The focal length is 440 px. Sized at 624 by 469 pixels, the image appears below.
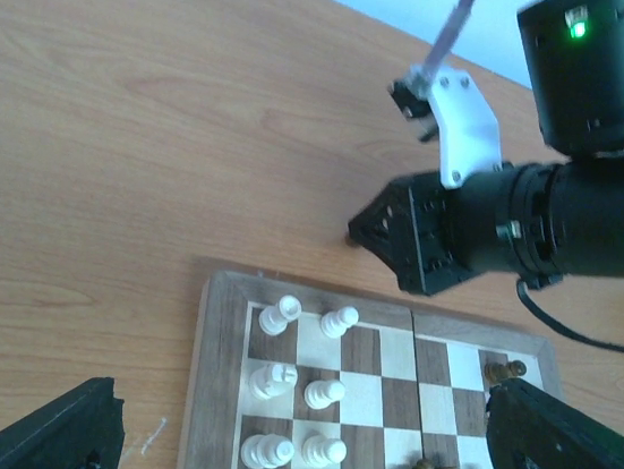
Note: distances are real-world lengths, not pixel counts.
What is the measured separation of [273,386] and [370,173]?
0.756 ft

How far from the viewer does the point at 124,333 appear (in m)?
0.248

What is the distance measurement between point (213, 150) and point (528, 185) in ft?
0.713

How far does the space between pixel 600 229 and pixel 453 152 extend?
85 mm

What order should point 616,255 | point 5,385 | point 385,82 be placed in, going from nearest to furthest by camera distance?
point 616,255, point 5,385, point 385,82

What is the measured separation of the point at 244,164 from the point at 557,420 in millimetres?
296

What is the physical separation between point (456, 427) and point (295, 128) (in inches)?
10.23

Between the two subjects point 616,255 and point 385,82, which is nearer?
point 616,255

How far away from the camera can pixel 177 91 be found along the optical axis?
34.2 centimetres

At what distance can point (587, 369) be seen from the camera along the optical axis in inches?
16.19

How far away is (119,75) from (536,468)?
1.134 ft

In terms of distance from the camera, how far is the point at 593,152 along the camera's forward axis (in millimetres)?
179

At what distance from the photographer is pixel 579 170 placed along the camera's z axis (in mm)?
195

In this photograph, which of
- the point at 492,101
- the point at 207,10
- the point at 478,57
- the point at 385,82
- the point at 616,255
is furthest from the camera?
the point at 478,57

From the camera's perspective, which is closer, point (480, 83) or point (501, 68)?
point (480, 83)

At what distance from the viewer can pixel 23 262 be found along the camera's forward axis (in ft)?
0.791

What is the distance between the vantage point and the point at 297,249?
32.7 centimetres

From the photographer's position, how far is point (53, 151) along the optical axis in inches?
10.92

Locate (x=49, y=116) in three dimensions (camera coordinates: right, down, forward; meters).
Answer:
(-0.173, -0.078, 0.286)

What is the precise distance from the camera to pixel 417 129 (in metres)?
0.262

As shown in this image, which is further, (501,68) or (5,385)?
(501,68)

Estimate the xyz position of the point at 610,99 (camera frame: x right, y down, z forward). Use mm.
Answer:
(108, -49, 163)

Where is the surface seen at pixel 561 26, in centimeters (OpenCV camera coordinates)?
(9.0, -7.5, 16.3)
